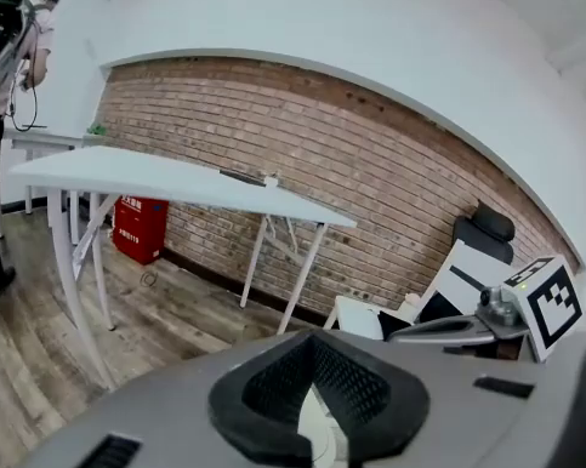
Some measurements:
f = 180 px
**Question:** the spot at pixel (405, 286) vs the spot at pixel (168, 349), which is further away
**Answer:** It would be the spot at pixel (405, 286).

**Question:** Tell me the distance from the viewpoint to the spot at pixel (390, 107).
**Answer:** About 809 mm.

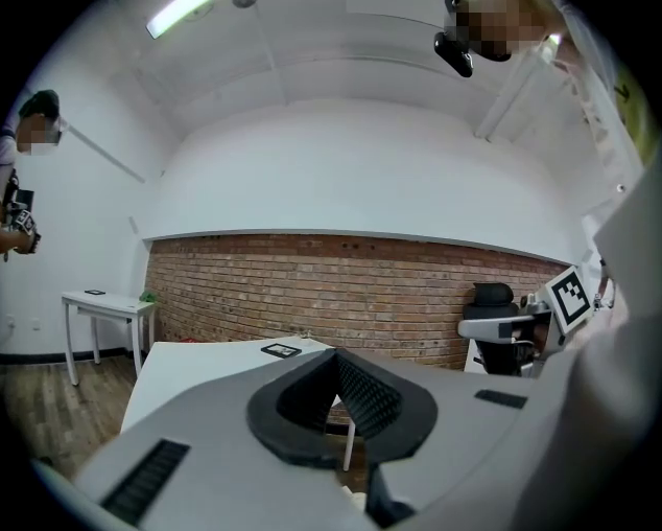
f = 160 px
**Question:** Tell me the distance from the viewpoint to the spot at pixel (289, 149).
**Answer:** About 1124 mm.

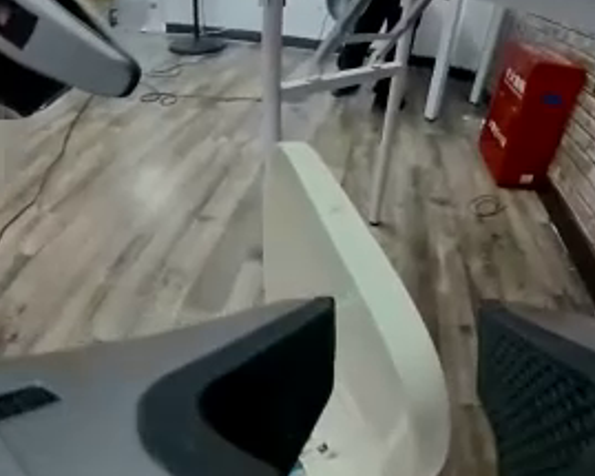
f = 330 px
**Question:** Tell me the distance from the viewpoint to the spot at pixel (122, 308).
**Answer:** About 830 mm.

